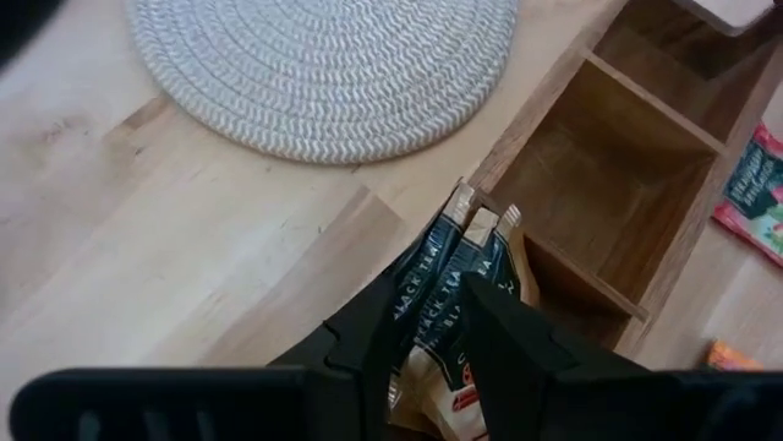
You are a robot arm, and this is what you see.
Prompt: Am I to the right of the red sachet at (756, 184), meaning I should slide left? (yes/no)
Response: No.

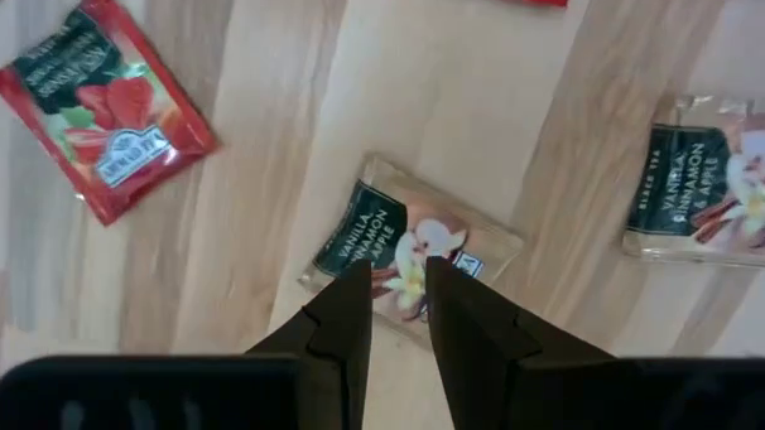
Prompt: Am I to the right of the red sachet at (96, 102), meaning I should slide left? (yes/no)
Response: Yes.

